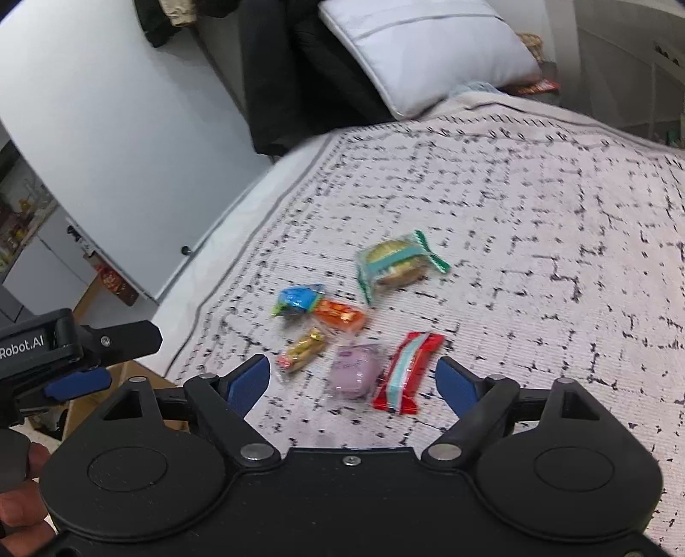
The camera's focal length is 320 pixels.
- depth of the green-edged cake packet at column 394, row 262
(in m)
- 0.269 m from the camera.
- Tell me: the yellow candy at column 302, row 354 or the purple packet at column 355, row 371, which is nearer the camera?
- The purple packet is nearer.
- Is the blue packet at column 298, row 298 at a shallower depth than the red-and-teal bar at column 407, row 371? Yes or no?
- no
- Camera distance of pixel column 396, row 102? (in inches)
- 16.5 in or so.
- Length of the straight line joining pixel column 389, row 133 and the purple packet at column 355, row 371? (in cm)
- ~35.1 cm
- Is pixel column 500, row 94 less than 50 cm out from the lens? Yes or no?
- yes
